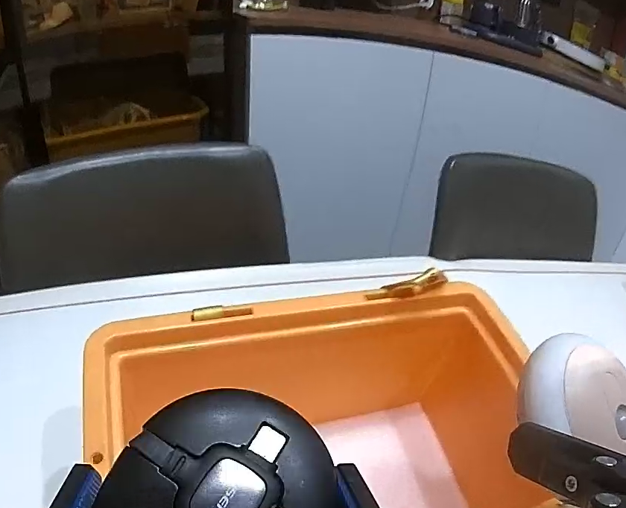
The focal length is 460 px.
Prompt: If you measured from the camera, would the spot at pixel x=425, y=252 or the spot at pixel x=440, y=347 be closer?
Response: The spot at pixel x=440, y=347.

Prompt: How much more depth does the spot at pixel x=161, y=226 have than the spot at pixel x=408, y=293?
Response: Around 10 inches.

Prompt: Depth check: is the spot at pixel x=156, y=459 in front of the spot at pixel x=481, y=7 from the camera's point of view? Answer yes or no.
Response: Yes.

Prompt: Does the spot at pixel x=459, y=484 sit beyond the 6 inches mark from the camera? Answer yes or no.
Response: Yes.

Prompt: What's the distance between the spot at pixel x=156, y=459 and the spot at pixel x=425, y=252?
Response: Around 47 inches.

